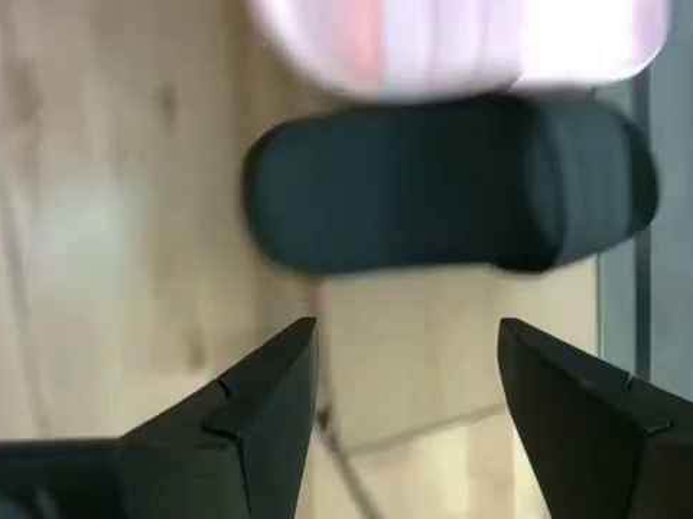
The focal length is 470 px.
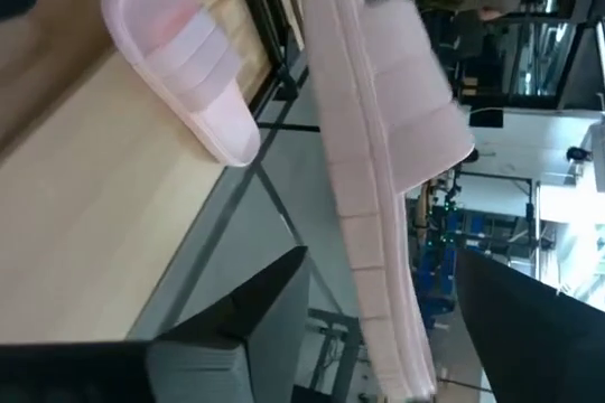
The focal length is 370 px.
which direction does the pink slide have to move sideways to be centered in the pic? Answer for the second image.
Right

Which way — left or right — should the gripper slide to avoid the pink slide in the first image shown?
Left

